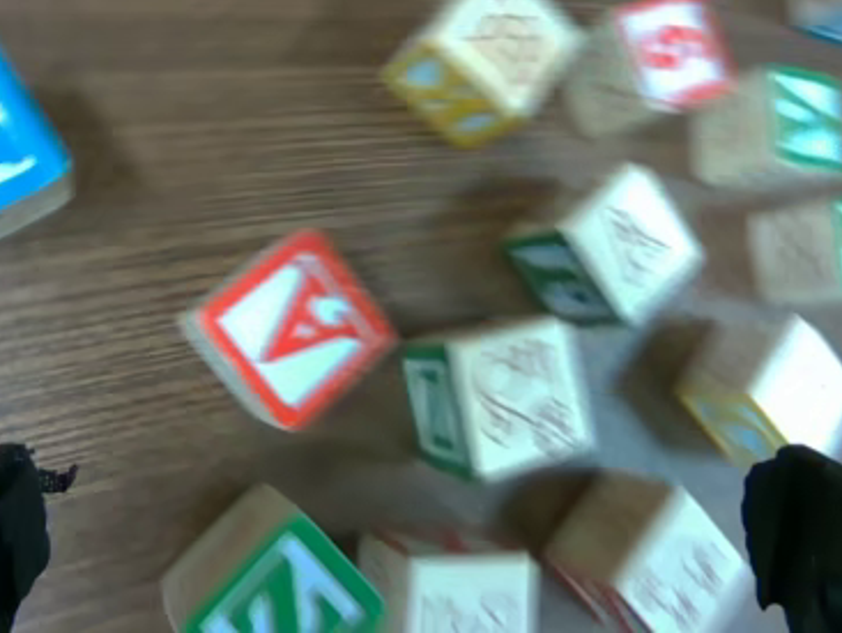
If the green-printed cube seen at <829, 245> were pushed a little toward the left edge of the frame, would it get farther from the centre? no
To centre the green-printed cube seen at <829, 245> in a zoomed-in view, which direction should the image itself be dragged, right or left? left
